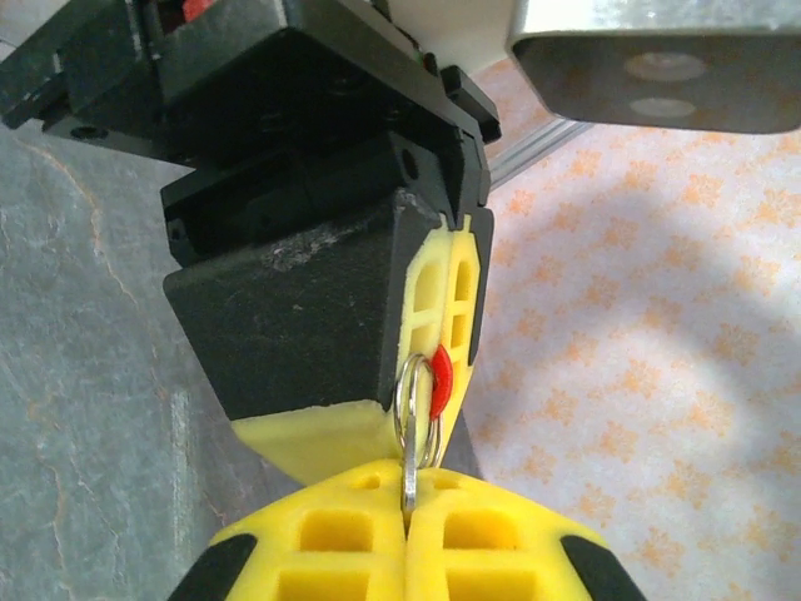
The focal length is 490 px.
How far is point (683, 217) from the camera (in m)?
0.70
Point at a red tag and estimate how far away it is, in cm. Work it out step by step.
Location: (441, 363)
Edge pixels: (441, 414), (443, 346)
Apparent size = √((443 - 441)² + (414 - 346)²) = 68 px
Actual size ≈ 1.5 cm
Depth = focal length · actual size / apparent size = 490 · 1.5 / 68 = 10.8 cm
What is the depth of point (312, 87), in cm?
6.9
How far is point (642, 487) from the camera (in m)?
0.66
